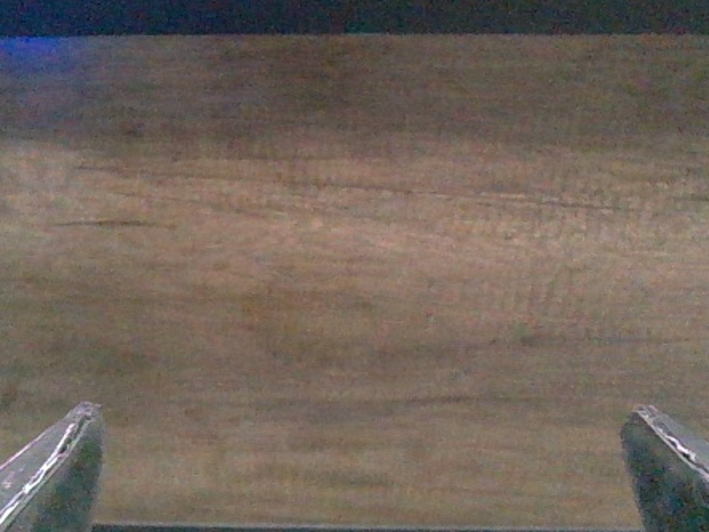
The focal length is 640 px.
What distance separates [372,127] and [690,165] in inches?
7.50

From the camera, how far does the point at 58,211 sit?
0.39 meters

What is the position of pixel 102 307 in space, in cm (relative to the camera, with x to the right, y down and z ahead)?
(-17.1, 2.8, 42.0)

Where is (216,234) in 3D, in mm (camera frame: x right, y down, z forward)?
(-87, -20, 398)

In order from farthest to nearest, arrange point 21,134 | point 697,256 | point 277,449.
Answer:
point 277,449 > point 697,256 > point 21,134

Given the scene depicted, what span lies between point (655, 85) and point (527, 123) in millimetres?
71

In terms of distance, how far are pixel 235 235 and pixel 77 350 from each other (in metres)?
0.15

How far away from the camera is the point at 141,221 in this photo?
39.1 cm

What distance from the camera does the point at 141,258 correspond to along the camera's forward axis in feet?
1.32

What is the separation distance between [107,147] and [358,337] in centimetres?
20.5

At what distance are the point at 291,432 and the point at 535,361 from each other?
0.617 ft

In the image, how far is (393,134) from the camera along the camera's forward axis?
1.230ft

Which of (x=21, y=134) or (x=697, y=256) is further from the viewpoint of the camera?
(x=697, y=256)

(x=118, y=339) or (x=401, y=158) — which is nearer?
(x=401, y=158)

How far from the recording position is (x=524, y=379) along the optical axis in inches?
18.27

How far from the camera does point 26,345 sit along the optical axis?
432 mm

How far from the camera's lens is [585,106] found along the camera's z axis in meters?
0.37

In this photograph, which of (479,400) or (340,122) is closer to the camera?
(340,122)

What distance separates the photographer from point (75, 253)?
400mm

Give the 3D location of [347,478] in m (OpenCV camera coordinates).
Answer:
(-0.006, 0.173, 0.512)

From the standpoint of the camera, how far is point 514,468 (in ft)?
1.68

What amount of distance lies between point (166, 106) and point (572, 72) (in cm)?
22.8

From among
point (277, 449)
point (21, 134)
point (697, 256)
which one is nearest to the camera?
point (21, 134)
